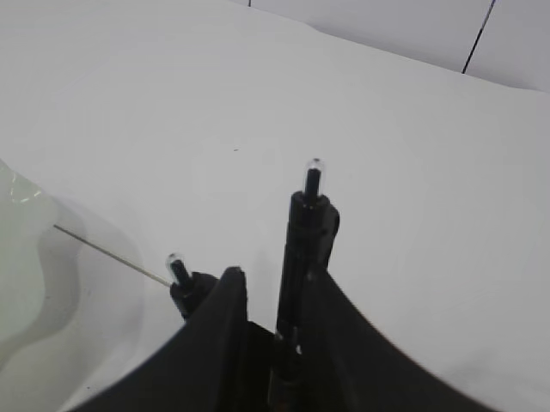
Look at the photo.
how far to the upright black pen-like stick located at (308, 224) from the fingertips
0.7 inches
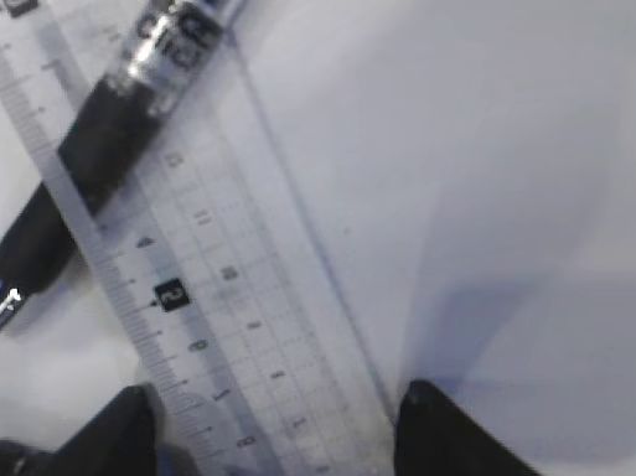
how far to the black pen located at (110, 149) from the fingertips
2.2 inches
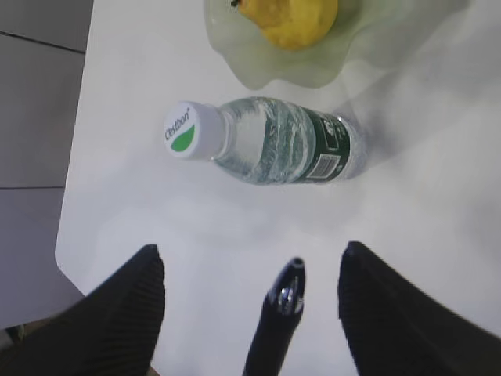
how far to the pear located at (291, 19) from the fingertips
9.5 inches
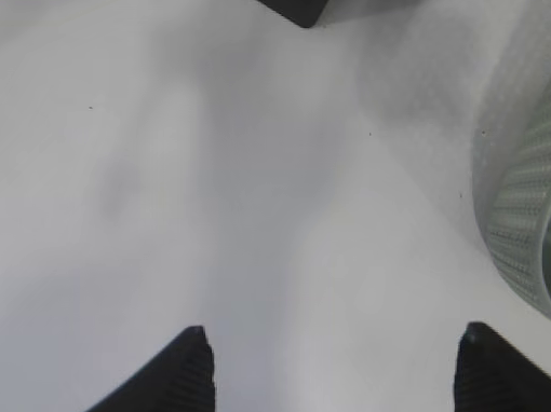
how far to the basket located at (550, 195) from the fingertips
4.4 inches
